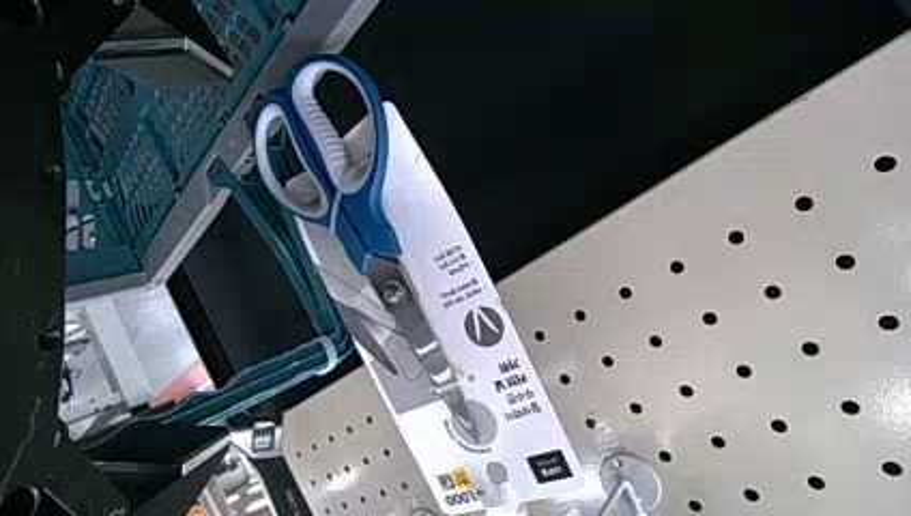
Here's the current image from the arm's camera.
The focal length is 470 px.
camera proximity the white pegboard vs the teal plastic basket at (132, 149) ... the white pegboard
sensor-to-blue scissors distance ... 18.9 cm
